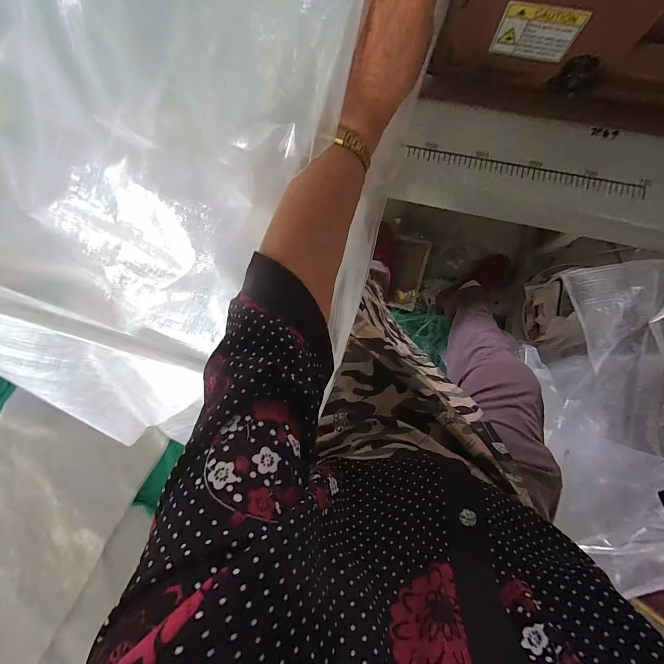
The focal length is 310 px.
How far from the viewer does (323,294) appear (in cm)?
25.9

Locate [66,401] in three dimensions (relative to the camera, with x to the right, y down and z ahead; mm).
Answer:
(-414, 108, 485)

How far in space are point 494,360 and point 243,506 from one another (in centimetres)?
57.3

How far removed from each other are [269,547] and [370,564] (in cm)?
10.4

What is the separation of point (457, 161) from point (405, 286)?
0.648 m

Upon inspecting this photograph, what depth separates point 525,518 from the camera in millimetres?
260

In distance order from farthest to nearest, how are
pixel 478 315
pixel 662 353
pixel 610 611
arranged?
pixel 478 315, pixel 662 353, pixel 610 611

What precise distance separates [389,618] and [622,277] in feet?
2.156

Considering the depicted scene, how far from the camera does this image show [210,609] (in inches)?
4.39

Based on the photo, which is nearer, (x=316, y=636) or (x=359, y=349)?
(x=316, y=636)

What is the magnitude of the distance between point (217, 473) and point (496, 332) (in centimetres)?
70.1

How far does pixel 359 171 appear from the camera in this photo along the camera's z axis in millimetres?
265

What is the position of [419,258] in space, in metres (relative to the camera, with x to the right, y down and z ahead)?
(0.265, -0.220, 0.927)

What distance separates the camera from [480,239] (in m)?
1.030

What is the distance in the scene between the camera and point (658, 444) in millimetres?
494

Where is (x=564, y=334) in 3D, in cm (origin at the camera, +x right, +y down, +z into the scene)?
(61.0, 0.8, 79.9)

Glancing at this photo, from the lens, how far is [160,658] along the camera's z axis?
100 millimetres

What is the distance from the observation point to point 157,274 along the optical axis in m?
0.294

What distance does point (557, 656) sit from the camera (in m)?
0.163

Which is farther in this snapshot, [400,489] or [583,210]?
[583,210]

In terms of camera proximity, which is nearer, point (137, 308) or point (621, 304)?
point (137, 308)

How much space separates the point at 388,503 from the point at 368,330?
274 millimetres

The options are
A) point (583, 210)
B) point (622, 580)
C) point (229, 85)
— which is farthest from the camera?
point (622, 580)
